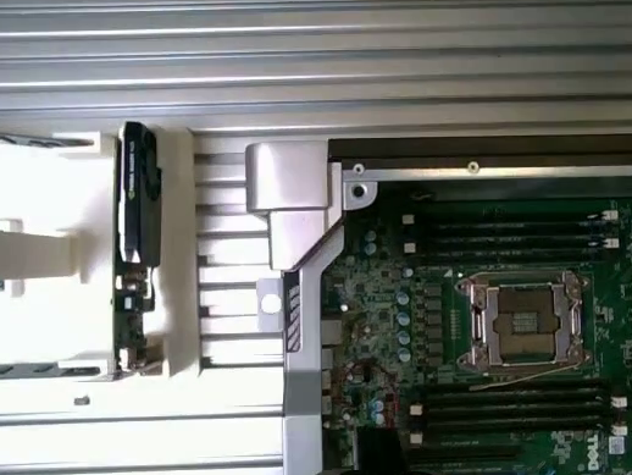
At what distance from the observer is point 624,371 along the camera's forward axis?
13.60 inches

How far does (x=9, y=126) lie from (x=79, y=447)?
0.26 meters

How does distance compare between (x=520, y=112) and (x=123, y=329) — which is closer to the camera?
(x=123, y=329)

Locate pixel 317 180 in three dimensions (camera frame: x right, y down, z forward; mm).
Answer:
(1, -25, 210)

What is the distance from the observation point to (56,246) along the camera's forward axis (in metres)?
0.35

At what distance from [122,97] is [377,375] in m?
0.30

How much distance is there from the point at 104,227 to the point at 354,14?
259 millimetres

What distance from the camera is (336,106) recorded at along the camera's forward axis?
1.267 ft

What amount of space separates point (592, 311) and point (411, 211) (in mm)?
158

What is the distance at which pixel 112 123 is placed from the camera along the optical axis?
1.286ft

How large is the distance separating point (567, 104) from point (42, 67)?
1.385 feet

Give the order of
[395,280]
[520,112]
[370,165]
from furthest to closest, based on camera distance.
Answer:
[520,112] > [395,280] > [370,165]

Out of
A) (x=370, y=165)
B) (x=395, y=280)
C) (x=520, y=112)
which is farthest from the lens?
(x=520, y=112)

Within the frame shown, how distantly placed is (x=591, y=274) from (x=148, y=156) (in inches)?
13.05

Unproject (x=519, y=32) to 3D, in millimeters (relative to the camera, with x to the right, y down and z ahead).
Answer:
(165, -166, 387)

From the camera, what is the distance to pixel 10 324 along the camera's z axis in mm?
375

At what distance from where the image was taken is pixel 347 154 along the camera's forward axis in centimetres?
21.1

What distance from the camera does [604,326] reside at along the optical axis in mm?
349

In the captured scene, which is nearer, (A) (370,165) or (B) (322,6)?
(A) (370,165)

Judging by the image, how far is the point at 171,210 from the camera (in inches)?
14.76

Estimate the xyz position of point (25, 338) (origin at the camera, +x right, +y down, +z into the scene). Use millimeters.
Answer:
(-223, 78, 374)

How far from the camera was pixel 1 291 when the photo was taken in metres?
0.37
